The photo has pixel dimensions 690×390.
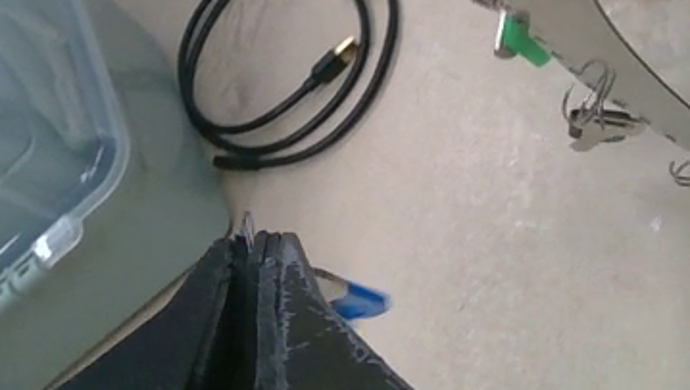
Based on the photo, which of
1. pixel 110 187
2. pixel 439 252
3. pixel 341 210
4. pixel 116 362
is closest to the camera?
pixel 116 362

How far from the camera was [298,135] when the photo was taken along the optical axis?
1.565ft

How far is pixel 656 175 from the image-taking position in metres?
0.37

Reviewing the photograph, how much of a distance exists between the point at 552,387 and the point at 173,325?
11.36 inches

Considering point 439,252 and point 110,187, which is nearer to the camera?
point 110,187

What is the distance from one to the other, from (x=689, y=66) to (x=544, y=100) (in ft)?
0.22

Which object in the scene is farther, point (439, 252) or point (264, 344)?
point (439, 252)

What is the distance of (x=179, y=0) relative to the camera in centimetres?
58.5

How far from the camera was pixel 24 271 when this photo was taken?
394mm

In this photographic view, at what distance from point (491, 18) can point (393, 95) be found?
0.07 m

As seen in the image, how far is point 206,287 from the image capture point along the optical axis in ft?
0.38

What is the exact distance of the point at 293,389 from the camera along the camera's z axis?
8.4 centimetres

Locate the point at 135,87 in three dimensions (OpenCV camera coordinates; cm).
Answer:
(-12.4, -6.3, 47.9)

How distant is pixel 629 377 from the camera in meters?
0.35

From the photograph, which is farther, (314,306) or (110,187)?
(110,187)

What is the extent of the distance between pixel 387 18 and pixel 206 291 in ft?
1.24

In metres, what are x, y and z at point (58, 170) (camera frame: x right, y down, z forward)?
(-0.133, -0.012, 0.378)

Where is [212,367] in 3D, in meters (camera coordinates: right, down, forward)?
(-0.014, 0.018, 0.090)

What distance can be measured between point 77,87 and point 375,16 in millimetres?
177

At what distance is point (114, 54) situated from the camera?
0.48 m

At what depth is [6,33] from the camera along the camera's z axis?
0.39 meters

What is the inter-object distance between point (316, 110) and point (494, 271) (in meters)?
0.15

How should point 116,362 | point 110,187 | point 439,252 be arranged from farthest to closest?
point 439,252, point 110,187, point 116,362
